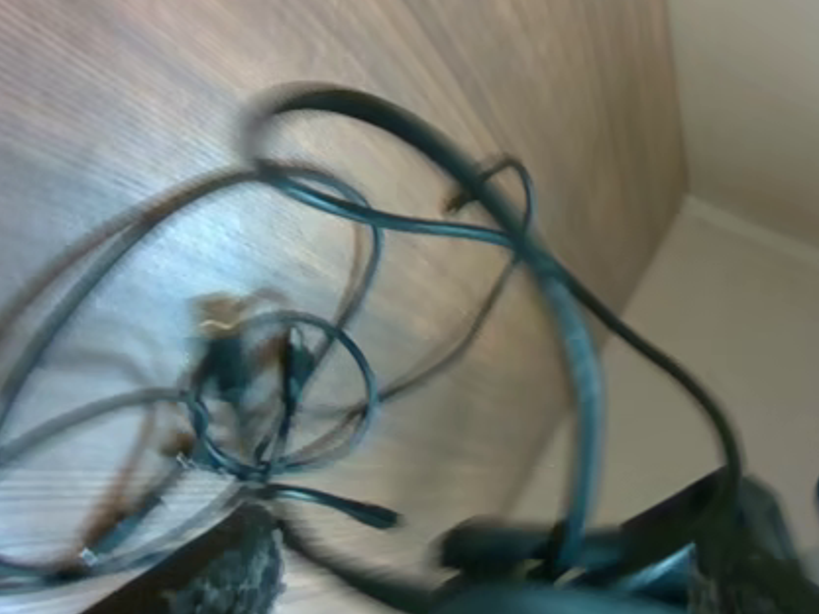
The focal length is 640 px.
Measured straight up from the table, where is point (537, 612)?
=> 22.3 cm
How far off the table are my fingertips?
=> 21.8 cm
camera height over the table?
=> 24.2 cm
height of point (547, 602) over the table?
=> 22.4 cm
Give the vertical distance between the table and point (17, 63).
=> 0.0 cm
